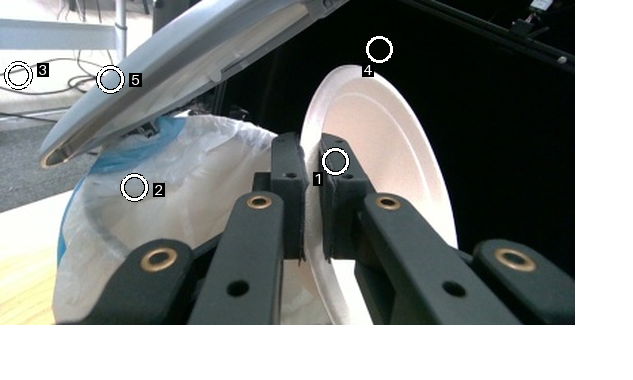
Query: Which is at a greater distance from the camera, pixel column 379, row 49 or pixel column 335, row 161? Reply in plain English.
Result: Comparing pixel column 379, row 49 with pixel column 335, row 161, the object at greater depth is pixel column 379, row 49.
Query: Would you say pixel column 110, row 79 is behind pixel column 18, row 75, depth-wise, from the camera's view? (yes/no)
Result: No
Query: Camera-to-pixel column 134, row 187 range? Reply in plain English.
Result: The camera depth at pixel column 134, row 187 is 20.6 cm.
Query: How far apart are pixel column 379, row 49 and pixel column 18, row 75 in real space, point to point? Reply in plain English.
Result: Straight-line distance, pixel column 379, row 49 to pixel column 18, row 75: 201.3 cm.
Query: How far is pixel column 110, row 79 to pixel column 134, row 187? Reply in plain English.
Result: The distance of pixel column 110, row 79 from pixel column 134, row 187 is about 12.8 cm.
